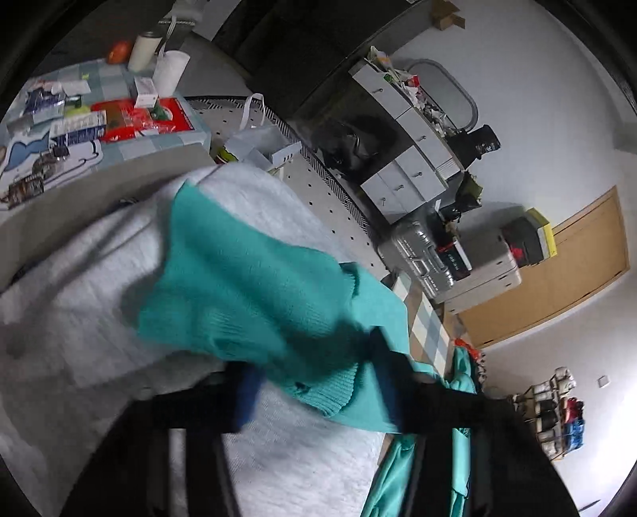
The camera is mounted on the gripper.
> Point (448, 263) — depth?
~1.223m
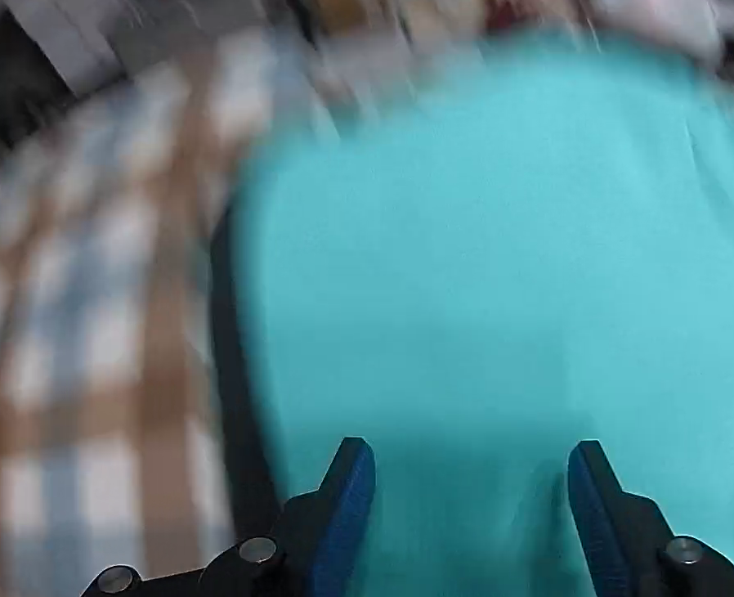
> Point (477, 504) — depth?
~0.135m
